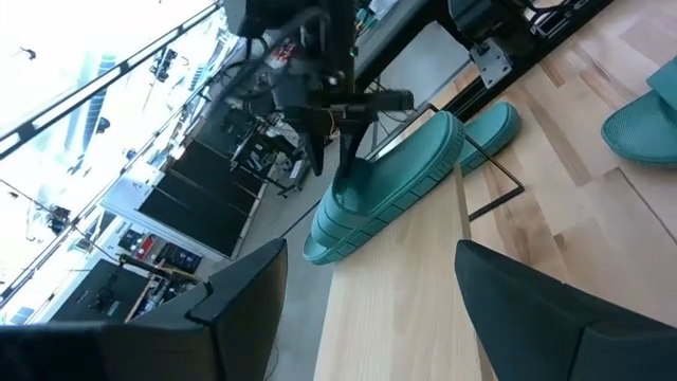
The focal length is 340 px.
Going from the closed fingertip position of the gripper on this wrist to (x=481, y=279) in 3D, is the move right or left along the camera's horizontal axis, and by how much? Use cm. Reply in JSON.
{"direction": "right", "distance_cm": 2.7}

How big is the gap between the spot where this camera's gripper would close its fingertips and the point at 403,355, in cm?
19.2

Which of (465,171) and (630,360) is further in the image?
(465,171)

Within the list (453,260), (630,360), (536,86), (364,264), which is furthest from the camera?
(536,86)

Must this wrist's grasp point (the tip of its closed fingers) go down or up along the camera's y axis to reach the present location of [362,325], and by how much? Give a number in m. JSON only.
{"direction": "down", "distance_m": 0.107}

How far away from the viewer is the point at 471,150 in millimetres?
543

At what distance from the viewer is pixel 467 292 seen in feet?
0.321

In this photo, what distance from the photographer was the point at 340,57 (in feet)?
1.133

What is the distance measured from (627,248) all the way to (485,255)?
31.9 cm

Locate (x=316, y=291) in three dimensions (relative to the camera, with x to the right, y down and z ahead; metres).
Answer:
(-0.200, 0.784, 2.773)

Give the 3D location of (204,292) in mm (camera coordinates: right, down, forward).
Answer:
(-28, 20, 70)

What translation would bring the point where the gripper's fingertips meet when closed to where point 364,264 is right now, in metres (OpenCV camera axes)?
(0.016, 0.059, 0.277)

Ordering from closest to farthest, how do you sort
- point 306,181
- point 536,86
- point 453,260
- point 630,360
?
point 630,360 → point 453,260 → point 536,86 → point 306,181

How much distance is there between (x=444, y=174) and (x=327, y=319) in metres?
0.206

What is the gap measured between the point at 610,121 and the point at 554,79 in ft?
0.498

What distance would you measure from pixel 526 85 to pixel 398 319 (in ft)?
1.545

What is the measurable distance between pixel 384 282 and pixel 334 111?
0.598 ft

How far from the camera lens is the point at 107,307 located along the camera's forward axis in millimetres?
2650

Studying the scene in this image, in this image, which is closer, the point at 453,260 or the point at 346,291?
the point at 453,260

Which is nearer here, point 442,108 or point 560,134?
point 560,134

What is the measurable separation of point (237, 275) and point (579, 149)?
1.527ft

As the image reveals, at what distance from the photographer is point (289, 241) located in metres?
3.998

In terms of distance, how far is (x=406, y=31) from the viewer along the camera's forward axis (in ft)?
3.804

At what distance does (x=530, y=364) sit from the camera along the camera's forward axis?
0.233 feet

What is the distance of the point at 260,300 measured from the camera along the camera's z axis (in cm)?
8.1

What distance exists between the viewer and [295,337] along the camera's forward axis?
2644 millimetres

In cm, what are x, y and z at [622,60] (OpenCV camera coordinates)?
(35.8, -17.0, 43.2)
